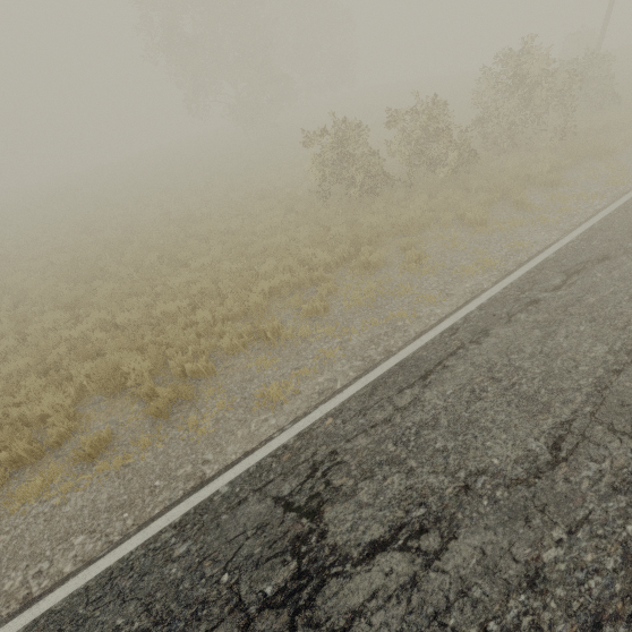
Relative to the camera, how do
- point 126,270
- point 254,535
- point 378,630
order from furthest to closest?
point 126,270 → point 254,535 → point 378,630

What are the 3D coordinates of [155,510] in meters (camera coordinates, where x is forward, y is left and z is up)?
(4.71, 2.09, -2.52)

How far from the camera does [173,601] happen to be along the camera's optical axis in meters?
3.66

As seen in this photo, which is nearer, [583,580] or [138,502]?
[583,580]

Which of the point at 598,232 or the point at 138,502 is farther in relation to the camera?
the point at 598,232

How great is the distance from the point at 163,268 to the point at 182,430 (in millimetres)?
6321

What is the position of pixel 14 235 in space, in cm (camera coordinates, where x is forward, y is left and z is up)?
(2040, 1738, 468)

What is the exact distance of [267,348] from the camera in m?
7.10

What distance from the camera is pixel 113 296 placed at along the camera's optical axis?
31.8ft

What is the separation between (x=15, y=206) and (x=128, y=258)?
23609 mm

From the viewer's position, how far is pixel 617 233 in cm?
751

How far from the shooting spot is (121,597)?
12.5 feet

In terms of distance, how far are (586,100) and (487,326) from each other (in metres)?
16.1

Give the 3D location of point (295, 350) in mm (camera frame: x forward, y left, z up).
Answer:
(6872, 400, -648)

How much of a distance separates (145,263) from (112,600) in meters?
9.80

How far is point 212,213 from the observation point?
1540 cm

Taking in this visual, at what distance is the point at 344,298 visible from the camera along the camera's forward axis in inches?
306

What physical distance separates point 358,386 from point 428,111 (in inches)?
413

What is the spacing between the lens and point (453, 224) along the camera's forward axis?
990 centimetres

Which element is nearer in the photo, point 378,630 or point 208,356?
point 378,630

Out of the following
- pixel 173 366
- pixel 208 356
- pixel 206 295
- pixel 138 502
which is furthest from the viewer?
pixel 206 295

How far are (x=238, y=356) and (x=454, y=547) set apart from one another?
4.77m

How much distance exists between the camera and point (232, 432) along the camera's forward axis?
5.56m
